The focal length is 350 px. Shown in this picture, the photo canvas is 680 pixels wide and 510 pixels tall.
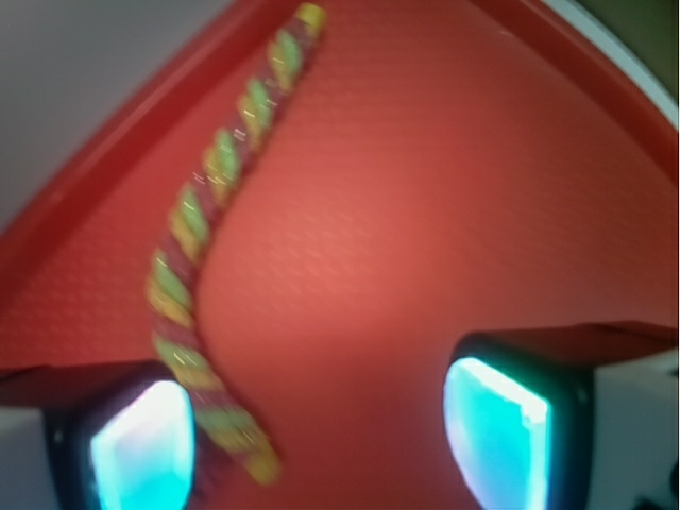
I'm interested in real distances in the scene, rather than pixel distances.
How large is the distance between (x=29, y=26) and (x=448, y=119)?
235 millimetres

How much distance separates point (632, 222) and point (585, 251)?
0.111 feet

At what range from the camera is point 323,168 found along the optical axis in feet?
0.544

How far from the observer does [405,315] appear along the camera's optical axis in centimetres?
15.8

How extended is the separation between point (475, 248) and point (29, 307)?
0.212 meters

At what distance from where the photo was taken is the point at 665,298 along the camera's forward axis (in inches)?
6.39

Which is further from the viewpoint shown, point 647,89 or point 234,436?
point 647,89

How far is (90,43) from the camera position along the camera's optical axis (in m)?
0.169

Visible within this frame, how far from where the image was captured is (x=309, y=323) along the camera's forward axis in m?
0.157

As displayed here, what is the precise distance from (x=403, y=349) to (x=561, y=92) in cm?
15.8

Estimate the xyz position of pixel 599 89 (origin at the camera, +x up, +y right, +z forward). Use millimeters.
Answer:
(91, 147, 171)

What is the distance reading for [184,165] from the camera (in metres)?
0.164

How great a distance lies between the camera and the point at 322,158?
6.54 inches

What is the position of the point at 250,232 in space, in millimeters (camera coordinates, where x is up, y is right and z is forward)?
(13, -33, 161)

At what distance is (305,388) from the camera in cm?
15.3

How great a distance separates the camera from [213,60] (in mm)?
165

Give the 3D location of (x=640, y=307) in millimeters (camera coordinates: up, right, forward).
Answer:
(-24, 159, 161)

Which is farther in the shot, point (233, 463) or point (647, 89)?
point (647, 89)

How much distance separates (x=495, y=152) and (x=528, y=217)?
3.6cm

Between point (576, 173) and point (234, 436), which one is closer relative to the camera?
point (234, 436)
